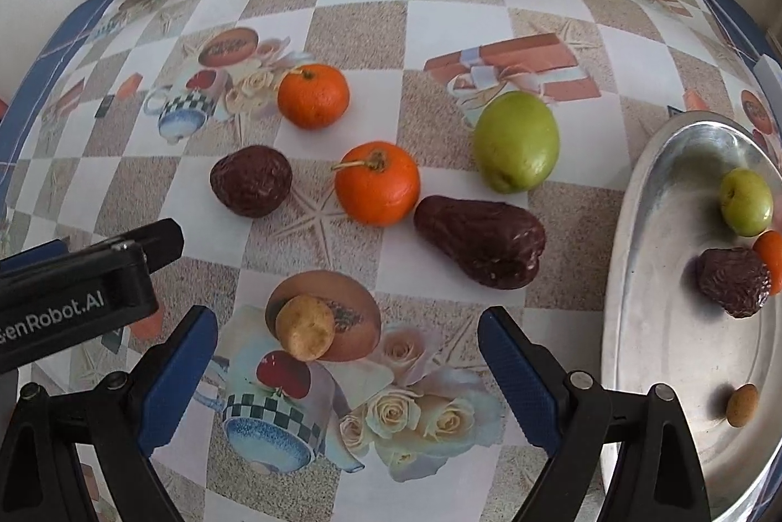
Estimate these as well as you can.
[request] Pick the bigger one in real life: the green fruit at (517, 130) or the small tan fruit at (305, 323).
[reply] the green fruit
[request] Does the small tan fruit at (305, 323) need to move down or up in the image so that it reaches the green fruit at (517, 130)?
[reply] up
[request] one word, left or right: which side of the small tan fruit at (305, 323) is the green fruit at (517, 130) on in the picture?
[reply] right
